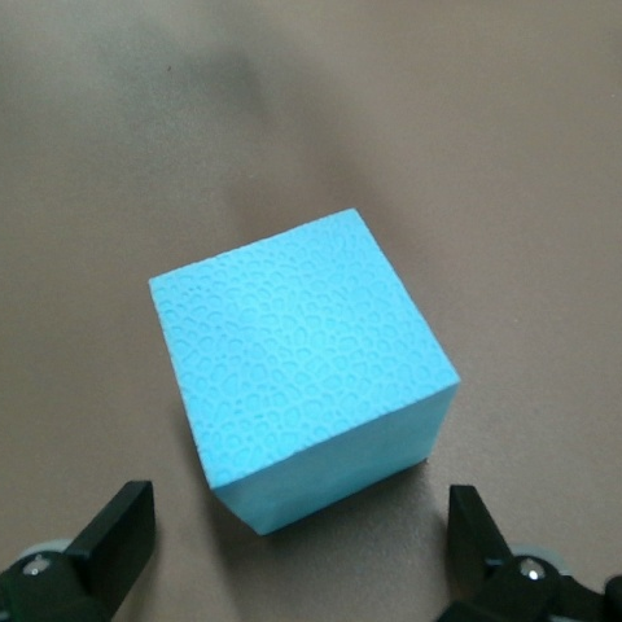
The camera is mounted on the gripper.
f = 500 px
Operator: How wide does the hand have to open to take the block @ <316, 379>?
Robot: 5.9 cm
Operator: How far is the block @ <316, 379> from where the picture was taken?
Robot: 11.4 cm
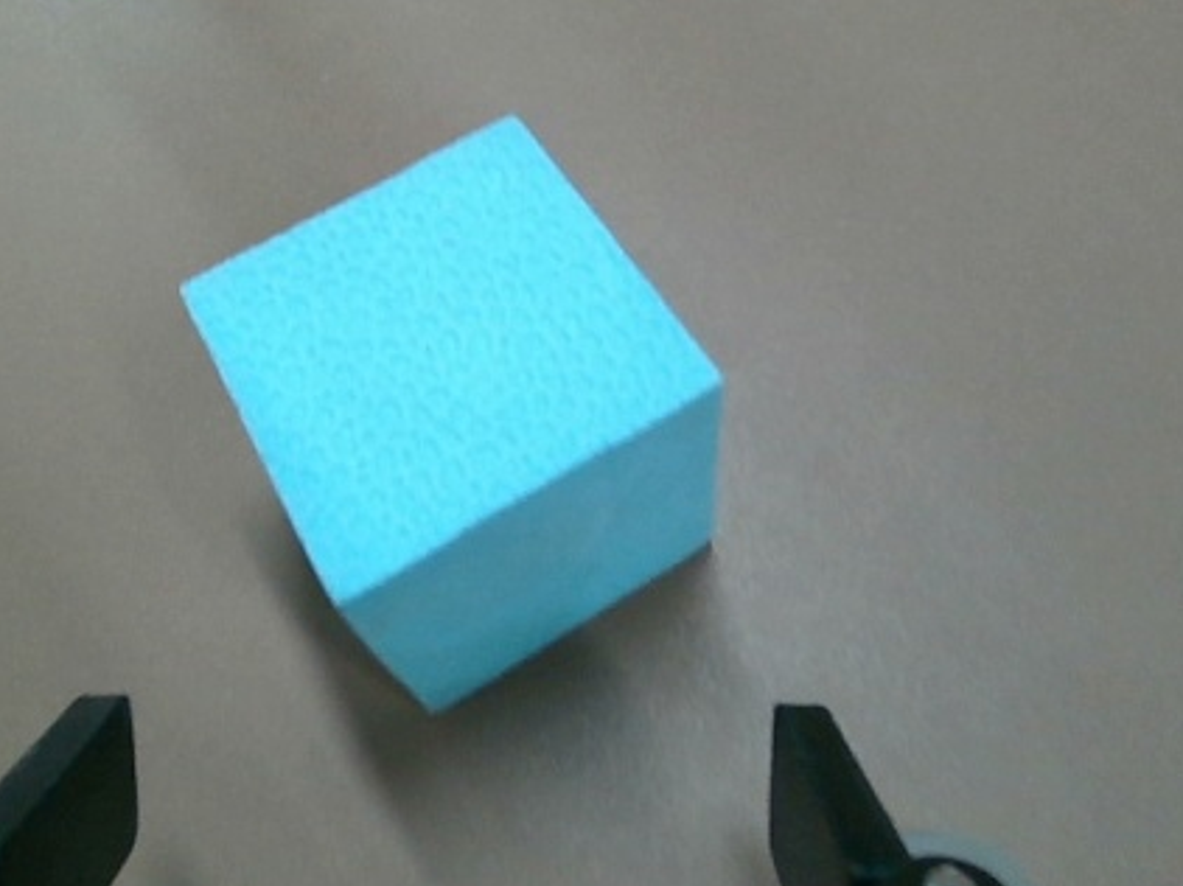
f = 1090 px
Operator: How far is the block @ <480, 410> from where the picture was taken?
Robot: 14.7 cm
